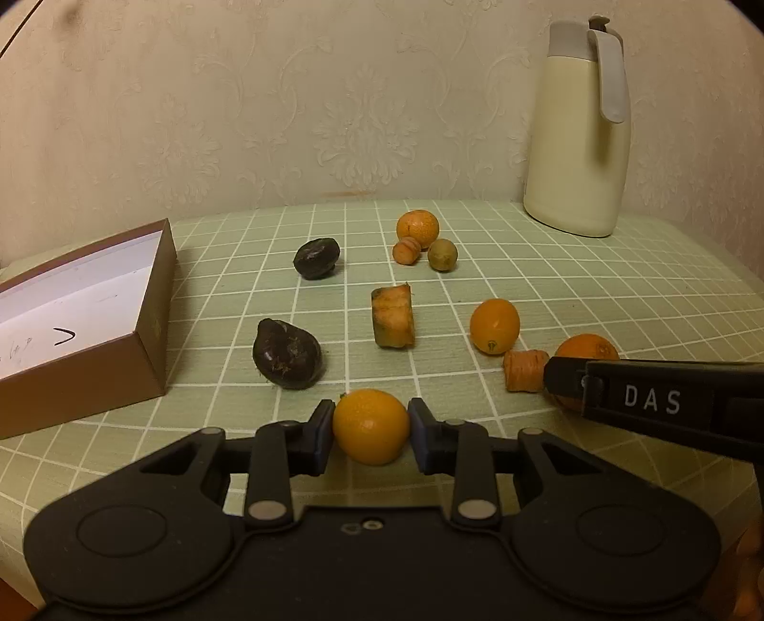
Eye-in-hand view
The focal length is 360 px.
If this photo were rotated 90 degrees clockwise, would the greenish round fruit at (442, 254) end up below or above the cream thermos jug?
above

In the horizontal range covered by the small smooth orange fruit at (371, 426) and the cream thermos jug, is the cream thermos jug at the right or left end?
right

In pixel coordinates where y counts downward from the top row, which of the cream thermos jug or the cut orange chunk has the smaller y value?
the cream thermos jug

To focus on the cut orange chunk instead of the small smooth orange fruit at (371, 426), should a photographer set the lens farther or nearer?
farther

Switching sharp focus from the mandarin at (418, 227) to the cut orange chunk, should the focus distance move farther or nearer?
nearer

